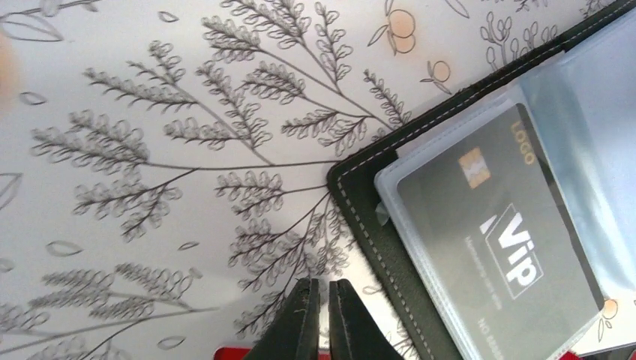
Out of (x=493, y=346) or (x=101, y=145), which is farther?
(x=493, y=346)

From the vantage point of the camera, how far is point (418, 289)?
0.103m

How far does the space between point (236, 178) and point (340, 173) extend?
0.099 ft

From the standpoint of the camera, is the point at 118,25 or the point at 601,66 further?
the point at 601,66

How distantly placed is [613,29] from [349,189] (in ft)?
0.364

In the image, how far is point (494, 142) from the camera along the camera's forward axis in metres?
0.104

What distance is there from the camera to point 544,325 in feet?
0.376

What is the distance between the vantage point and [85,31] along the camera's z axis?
3.10 inches

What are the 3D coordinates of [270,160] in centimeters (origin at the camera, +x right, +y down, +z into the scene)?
(-1.4, -0.5, 9.4)

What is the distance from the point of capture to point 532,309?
11.2 cm

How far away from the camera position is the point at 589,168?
11.3cm

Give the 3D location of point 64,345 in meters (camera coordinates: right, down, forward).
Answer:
(-0.065, 0.042, 0.082)

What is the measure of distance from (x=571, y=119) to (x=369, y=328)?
10.1cm

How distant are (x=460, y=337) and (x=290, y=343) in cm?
7.0

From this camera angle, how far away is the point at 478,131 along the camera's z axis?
102mm

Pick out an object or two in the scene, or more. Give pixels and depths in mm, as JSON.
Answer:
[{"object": "floral tablecloth", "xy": [150, 150], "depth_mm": 85}, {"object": "card holder", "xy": [379, 241], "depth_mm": 100}, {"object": "black VIP card", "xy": [499, 244], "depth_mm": 106}]

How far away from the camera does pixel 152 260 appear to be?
0.284 ft
